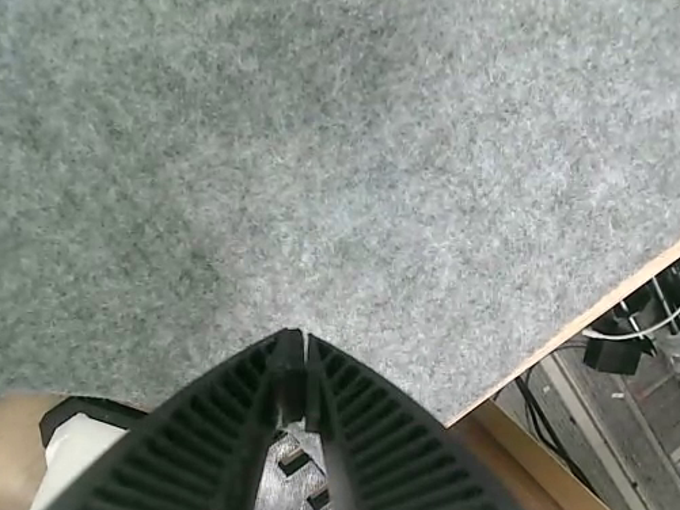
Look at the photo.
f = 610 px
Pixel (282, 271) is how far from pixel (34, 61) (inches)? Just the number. 3.6
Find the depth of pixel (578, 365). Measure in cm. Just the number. 100.0
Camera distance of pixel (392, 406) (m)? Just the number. 0.109
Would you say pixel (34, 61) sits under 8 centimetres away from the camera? no
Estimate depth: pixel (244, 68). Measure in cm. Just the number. 18.1
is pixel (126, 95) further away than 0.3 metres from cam no
